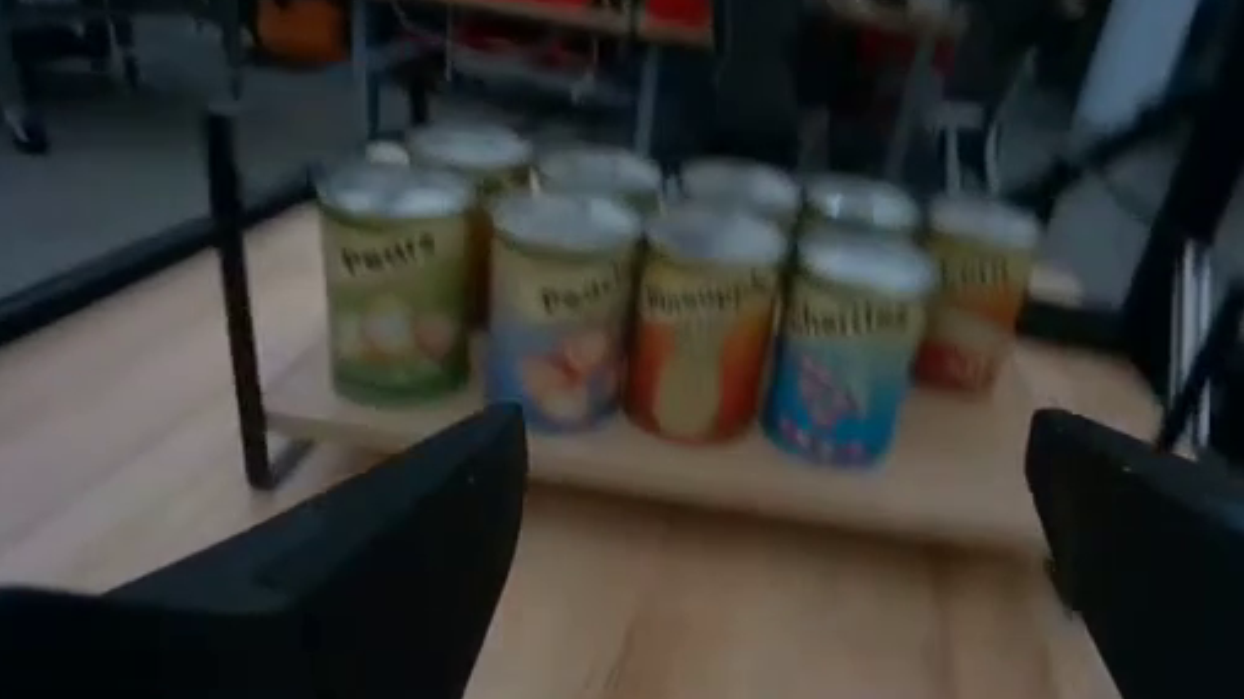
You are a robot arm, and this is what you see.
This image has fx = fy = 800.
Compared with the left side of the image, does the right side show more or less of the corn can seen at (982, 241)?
More.

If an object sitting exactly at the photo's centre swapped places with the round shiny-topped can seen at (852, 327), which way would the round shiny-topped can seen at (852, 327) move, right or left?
Left.

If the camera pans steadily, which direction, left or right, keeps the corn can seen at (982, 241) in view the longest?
Right.

